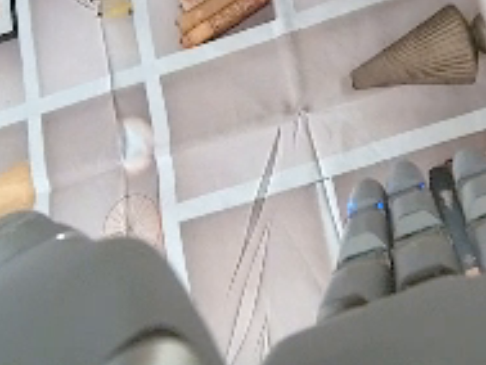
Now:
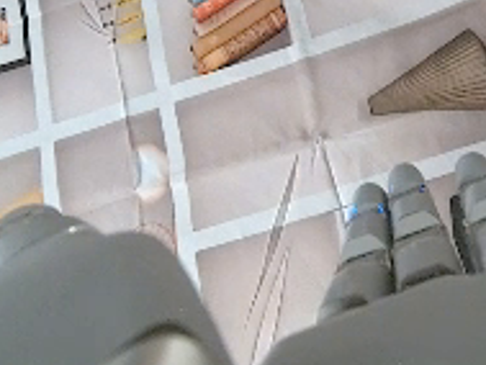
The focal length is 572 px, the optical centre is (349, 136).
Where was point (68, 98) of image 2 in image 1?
[55, 72]
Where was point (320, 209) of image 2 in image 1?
[301, 181]
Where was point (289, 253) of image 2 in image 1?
[271, 223]
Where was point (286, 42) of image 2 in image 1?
[270, 16]
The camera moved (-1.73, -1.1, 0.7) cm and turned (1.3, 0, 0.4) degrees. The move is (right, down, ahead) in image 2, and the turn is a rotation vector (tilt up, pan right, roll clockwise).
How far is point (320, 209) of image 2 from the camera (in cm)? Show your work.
Same point in image 1: (301, 181)
Lens distortion: small, but non-square pixels can throw off triangulation
Depth by eye ~ 53.1 cm
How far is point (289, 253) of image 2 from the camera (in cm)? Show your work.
Same point in image 1: (271, 223)
Lens distortion: small, but non-square pixels can throw off triangulation
Depth by eye ~ 52.6 cm
